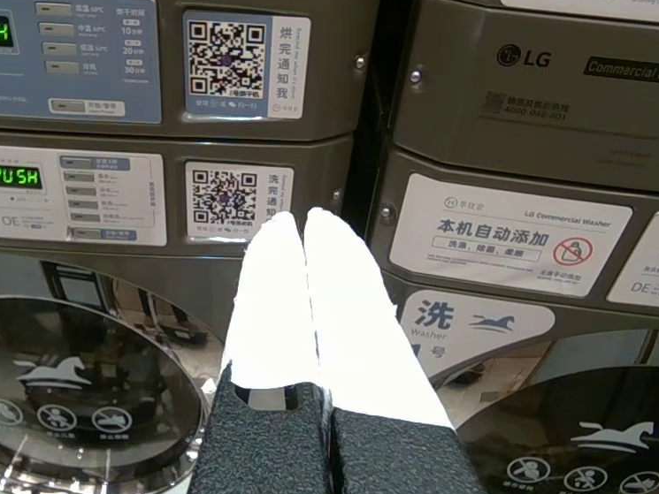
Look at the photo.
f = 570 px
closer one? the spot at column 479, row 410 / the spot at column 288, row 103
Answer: The spot at column 288, row 103.
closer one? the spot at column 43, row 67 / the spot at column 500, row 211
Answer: The spot at column 43, row 67.
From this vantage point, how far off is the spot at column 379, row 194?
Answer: 58.0 cm.
